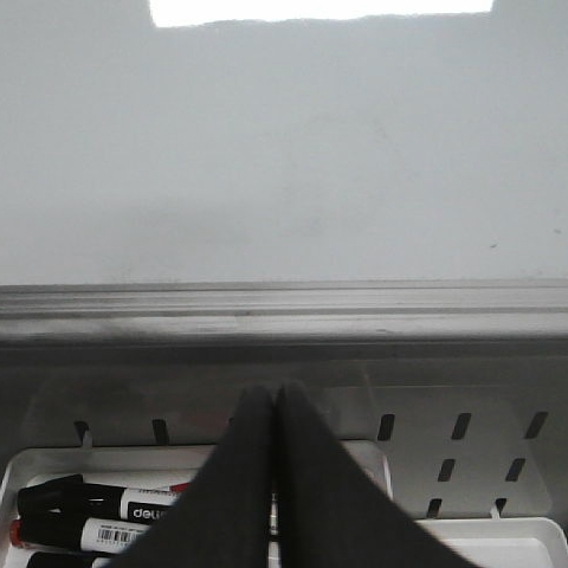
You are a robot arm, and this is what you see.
Q1. How far apart are the fingertips and the marker seen at (52, 529)?
A1. Approximately 22.6 centimetres

